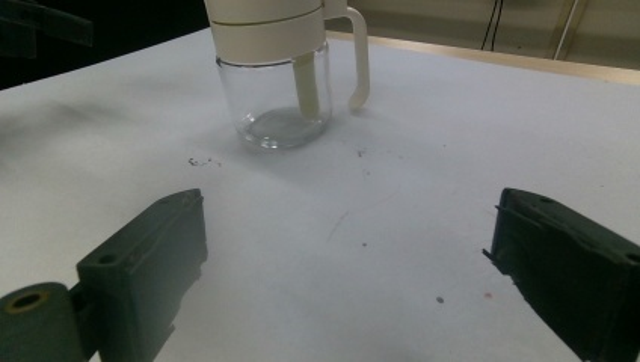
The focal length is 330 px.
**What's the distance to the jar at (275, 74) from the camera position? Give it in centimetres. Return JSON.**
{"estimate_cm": 22.0}

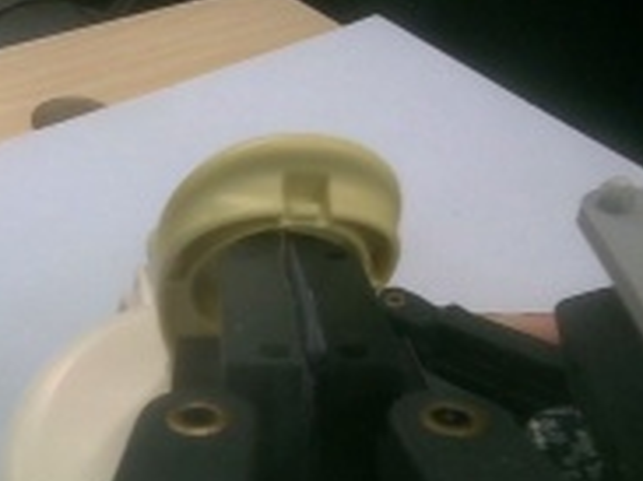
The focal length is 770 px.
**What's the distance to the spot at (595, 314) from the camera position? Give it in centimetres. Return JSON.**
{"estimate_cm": 12.5}

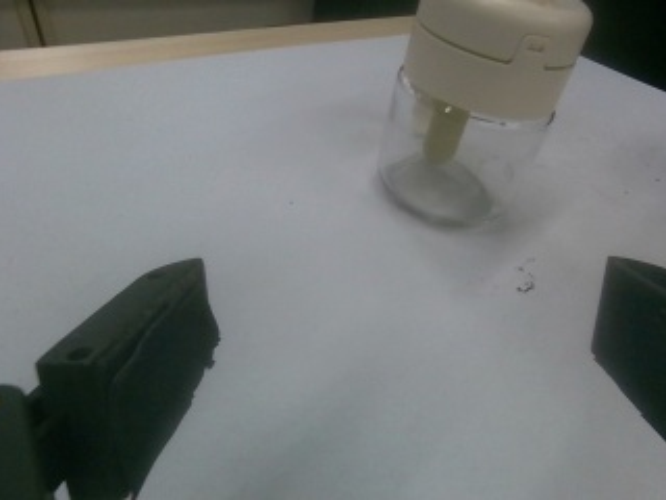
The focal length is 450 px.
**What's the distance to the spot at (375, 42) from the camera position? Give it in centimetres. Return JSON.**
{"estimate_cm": 45.6}

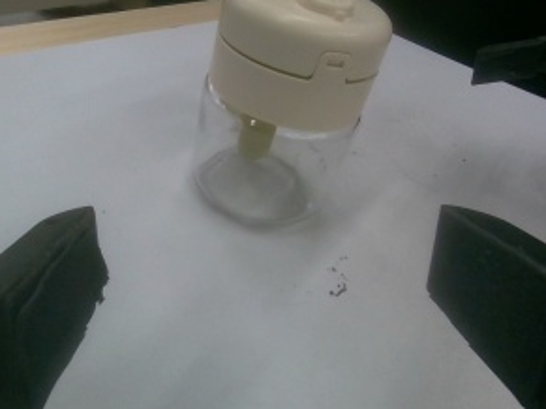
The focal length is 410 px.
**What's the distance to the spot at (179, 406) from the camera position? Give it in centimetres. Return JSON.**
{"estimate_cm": 15.4}

